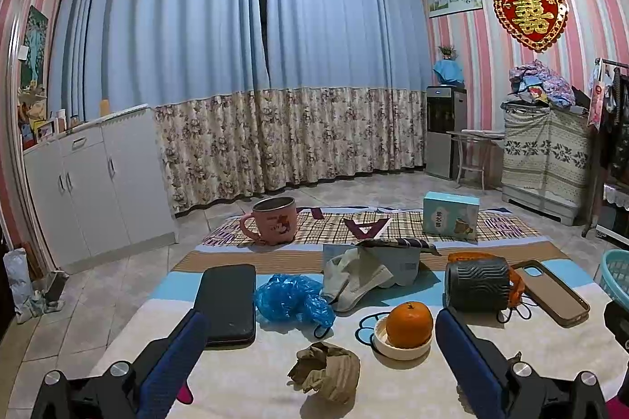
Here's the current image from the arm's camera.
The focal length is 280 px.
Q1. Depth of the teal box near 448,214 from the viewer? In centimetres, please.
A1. 47.6

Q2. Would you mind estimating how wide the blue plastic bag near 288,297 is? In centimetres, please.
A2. 5.2

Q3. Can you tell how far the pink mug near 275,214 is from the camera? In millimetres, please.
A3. 470

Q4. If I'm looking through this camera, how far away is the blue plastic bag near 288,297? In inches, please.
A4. 11.8

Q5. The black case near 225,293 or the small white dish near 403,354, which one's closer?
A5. small white dish

